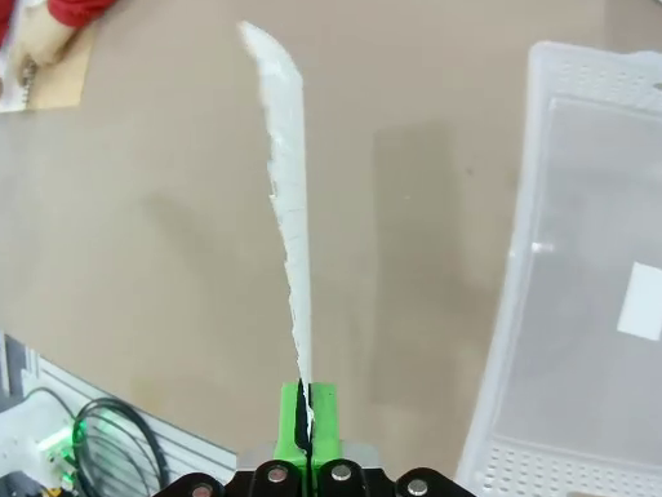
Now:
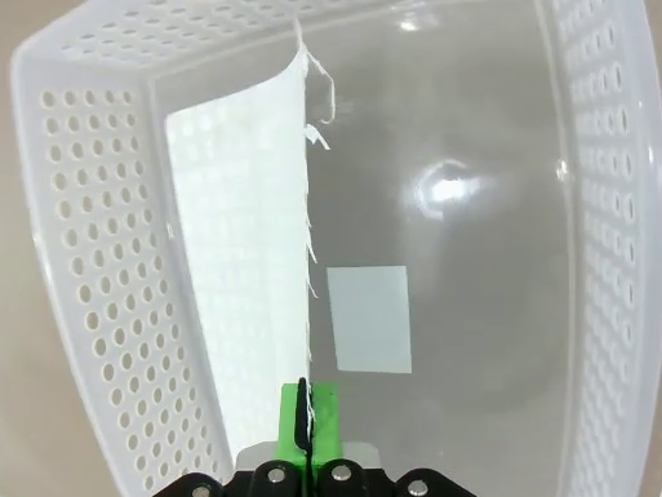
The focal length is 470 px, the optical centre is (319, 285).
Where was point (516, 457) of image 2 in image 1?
out of view
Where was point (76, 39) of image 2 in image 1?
[580, 63]
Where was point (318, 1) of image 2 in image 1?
out of view
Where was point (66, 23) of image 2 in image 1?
[588, 54]
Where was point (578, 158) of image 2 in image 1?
out of view
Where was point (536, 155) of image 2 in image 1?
out of view
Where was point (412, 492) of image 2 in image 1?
on the gripper
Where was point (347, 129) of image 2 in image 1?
out of view
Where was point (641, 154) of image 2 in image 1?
out of view
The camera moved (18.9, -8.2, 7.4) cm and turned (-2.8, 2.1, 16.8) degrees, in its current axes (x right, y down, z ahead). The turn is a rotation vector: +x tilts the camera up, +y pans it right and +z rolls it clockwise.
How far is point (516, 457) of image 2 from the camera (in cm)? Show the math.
Same point in image 1: out of view, so can't triangulate
Depth: about 20.3 cm
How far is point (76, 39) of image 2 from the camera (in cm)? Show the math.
Same point in image 1: (580, 63)
Lens distortion: too large to triangulate
Depth: about 14.3 cm
